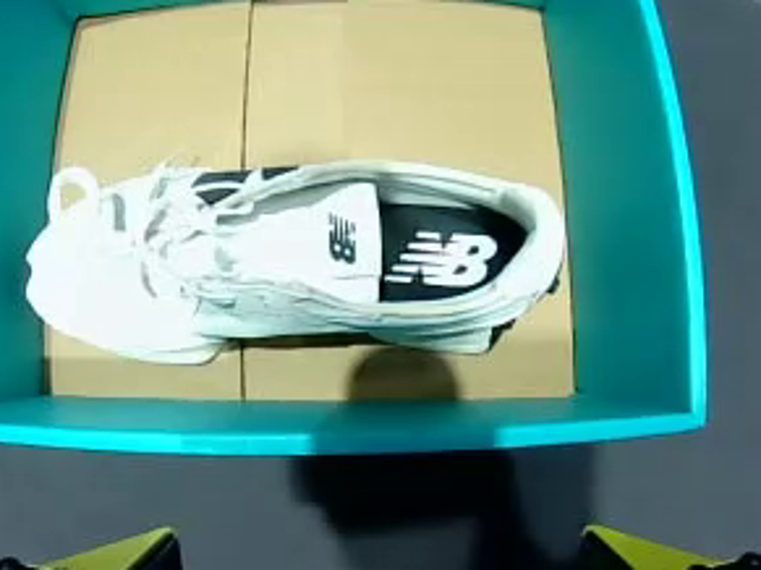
the white sneaker at pixel column 173, row 262 measured width - 0.074 metres.
straight-line distance the white tongue at pixel column 312, row 236 to the shoebox at pixel column 283, row 11 - 0.216 metres.
